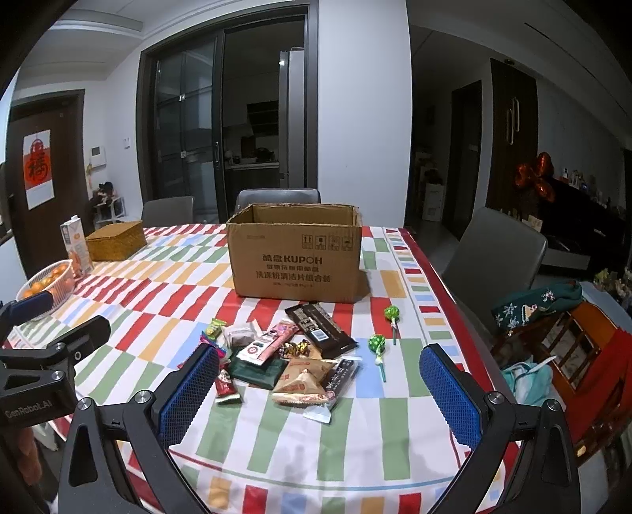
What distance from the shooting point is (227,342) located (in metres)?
0.334

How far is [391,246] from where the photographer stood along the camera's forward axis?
0.689 metres

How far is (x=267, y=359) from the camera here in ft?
1.031

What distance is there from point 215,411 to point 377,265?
47.1 cm

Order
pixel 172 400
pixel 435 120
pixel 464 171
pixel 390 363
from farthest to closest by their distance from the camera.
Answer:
pixel 435 120 → pixel 464 171 → pixel 390 363 → pixel 172 400

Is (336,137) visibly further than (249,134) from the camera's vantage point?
No

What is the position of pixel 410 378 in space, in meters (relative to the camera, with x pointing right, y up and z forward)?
(0.125, -0.145, 0.294)

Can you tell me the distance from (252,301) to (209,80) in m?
1.867

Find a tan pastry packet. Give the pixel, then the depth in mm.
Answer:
(301, 381), 260 mm

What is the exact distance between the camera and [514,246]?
59.3cm

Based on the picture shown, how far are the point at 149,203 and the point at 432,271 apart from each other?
4.106 feet

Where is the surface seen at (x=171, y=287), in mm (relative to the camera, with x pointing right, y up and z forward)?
(-343, -34, 491)

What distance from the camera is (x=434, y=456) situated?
0.622 ft

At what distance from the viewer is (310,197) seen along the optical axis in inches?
37.67

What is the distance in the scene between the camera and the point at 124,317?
15.12 inches

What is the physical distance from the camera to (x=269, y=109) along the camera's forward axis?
303.5 cm

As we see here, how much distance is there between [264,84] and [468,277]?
3766 millimetres

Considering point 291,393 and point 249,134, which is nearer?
point 291,393
